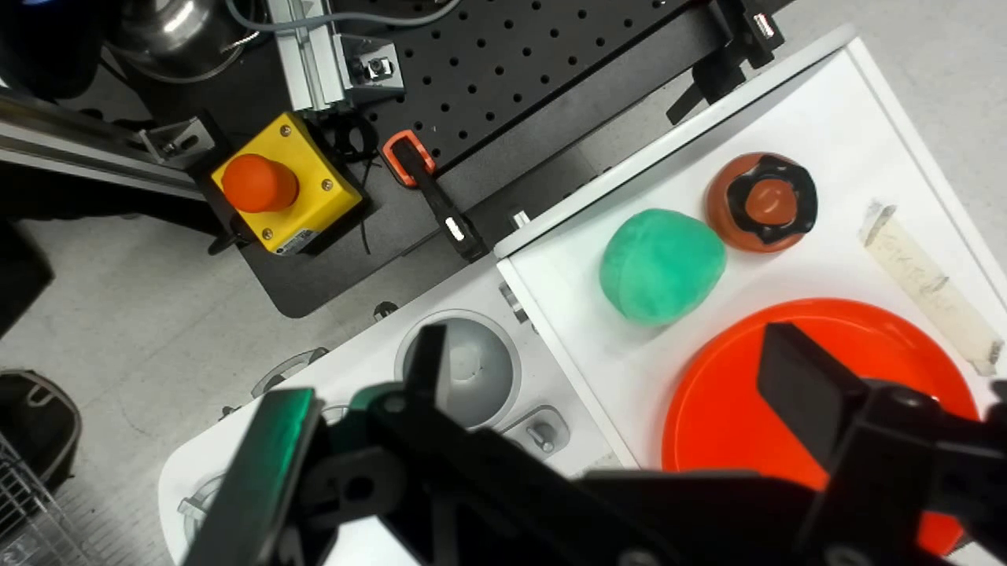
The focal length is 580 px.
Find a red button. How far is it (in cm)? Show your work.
Position in the image: (258, 184)
Opposite edges: (234, 207), (282, 163)
Size in pixels = √((282 − 234)² + (207 − 163)²) = 65 px
Real size ≈ 4.1 cm
Depth = focal length × real size ÷ size in pixels = 580 × 4.1 ÷ 65 = 36.6 cm
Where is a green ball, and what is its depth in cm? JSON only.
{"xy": [663, 265], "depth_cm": 29.8}
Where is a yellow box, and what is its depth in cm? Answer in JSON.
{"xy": [311, 207], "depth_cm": 41.1}
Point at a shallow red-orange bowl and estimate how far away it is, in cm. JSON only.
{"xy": [732, 417], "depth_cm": 35.4}
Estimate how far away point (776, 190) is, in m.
0.328
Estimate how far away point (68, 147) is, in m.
0.353
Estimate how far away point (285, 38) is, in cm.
41.2
